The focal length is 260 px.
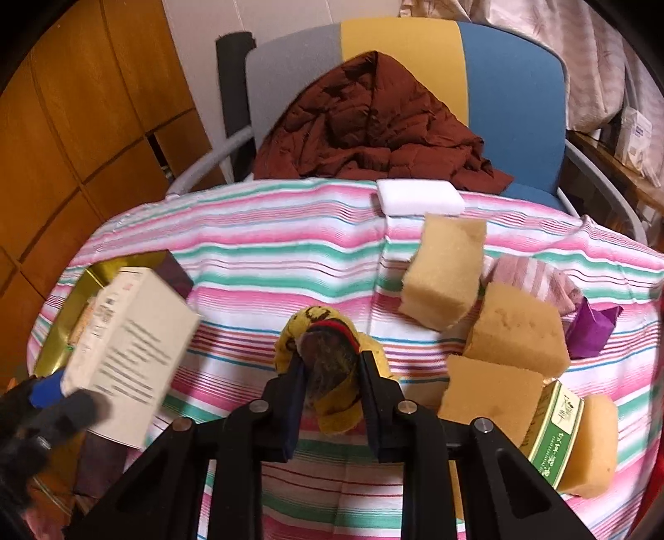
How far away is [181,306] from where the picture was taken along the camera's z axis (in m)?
0.144

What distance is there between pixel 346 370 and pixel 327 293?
12.4 cm

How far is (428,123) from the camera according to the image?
48.8cm

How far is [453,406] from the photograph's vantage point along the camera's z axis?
0.102 meters

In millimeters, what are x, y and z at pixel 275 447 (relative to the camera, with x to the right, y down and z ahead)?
(-16, 46, 64)

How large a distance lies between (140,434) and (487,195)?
1.410 feet

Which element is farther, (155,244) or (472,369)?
(155,244)

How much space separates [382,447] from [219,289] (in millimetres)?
227

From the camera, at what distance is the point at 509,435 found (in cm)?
8.4

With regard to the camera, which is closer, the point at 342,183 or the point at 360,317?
the point at 360,317

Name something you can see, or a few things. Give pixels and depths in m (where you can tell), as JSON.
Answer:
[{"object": "green tea box", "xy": [556, 432]}, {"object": "brown jacket", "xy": [374, 125], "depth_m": 0.571}, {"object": "striped tablecloth", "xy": [266, 258], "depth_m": 0.265}]

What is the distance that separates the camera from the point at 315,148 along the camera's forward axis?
695mm

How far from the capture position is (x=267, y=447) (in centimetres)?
6.5

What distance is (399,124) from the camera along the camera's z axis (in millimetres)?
531

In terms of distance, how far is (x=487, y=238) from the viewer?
232mm

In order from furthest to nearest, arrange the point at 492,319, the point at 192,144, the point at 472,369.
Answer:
the point at 192,144 → the point at 492,319 → the point at 472,369

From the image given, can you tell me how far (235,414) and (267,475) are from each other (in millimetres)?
109

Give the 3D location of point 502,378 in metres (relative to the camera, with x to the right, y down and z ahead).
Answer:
(0.085, 0.042, 0.101)
